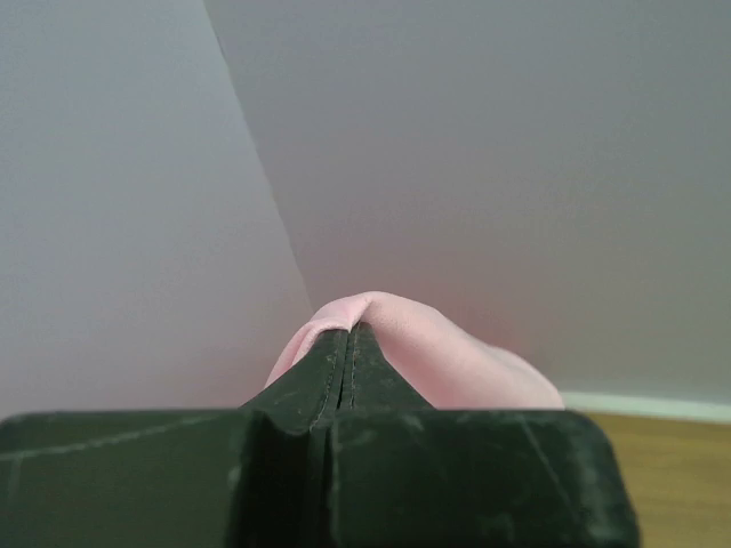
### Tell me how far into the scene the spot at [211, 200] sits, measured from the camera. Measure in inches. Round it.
15 in

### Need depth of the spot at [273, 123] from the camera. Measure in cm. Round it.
45 cm

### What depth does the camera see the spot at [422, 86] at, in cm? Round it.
40 cm

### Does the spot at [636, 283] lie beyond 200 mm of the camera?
yes

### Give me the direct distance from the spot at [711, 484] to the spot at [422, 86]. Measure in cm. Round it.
59 cm

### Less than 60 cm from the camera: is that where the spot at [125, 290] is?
yes

